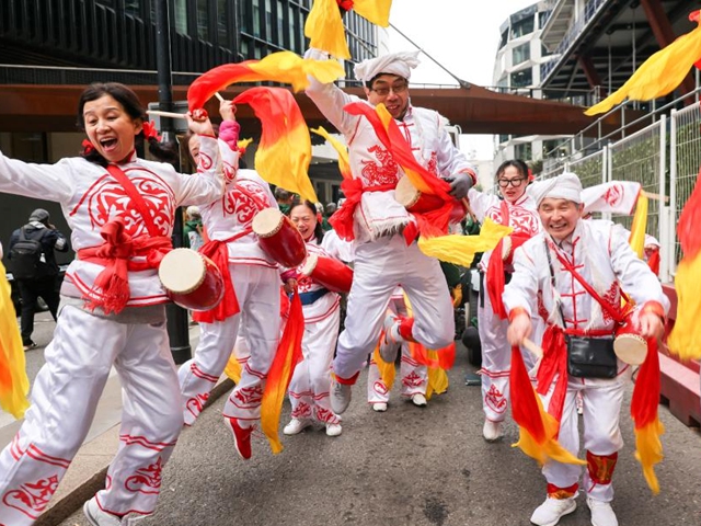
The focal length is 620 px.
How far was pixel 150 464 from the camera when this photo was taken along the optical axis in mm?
2660

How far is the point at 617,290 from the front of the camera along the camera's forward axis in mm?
2980

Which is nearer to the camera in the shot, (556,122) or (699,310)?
(699,310)

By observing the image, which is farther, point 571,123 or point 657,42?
point 571,123

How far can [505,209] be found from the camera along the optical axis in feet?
15.6

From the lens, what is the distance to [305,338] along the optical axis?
4561 millimetres

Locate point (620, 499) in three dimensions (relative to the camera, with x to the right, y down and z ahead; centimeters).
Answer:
(141, 123, 320)

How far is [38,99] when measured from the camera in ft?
54.7

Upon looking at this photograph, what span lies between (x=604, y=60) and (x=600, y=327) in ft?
72.9

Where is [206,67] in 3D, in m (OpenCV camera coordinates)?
(-5.82, -7.91, 25.42)

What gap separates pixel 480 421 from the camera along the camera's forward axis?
4640mm

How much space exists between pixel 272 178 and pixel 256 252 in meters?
0.59

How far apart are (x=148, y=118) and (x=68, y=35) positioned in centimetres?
1456

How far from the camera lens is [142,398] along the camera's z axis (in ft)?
8.66

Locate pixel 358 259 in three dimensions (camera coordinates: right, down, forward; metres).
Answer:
(0.05, -0.02, 3.94)

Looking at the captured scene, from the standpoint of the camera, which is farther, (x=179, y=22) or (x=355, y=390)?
(x=179, y=22)

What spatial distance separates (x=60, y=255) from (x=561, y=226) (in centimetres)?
1566

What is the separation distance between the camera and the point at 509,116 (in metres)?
20.7

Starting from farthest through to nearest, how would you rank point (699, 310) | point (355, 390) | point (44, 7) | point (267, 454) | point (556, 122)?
point (556, 122)
point (44, 7)
point (355, 390)
point (267, 454)
point (699, 310)

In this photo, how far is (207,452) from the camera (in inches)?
162

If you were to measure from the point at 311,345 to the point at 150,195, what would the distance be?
7.04 feet

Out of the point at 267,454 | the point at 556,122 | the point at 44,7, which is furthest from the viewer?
the point at 556,122

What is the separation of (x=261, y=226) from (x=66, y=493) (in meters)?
1.71
